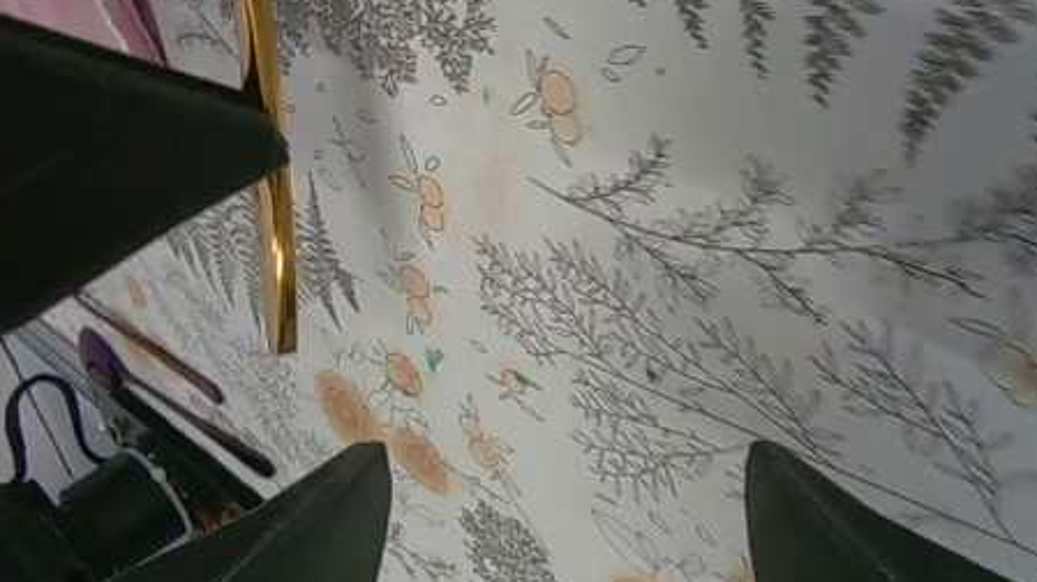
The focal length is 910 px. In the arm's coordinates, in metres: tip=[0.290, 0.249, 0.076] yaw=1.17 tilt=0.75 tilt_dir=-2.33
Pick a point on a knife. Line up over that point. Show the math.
Knife: at (257, 81)
Where the gripper would land: (765, 306)
Error right in the image: about -0.116 m
Error up in the image: about 0.030 m
Image right, in the arm's axes = (cos(yaw), sin(yaw)) = (cos(1.17), sin(1.17)) = (0.390, 0.921)
Image up, in the arm's axes = (-sin(yaw), cos(yaw)) = (-0.921, 0.390)
Move = error right * image right + error up * image up = -0.116 * (0.390, 0.921) + 0.030 * (-0.921, 0.390) = (-0.073, -0.095) m
Target = tip + move = (0.290, 0.249) + (-0.073, -0.095) = (0.217, 0.154) m
Length of the move = sqrt((-0.073)^2 + (-0.095)^2) = 0.120 m
Lined up to begin with (within 0.02 m)? 0.120 >= 0.02, so no
